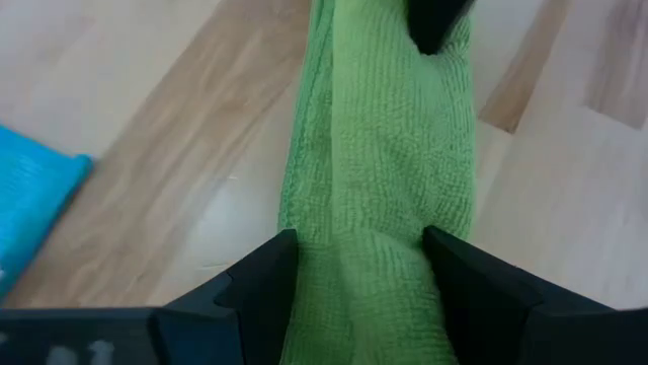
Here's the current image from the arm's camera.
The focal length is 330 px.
Input: How far is the fingertip position from the green towel at (379,183), in inches? No need to be exact.
Output: 1
Input: In which lateral direction, left or right, does the cloth at (42,173) sit relative to the gripper?
Output: left
Input: Does the robot need to move its hand up or down, as its camera sees things, to point at the cloth at (42,173)?
Output: up
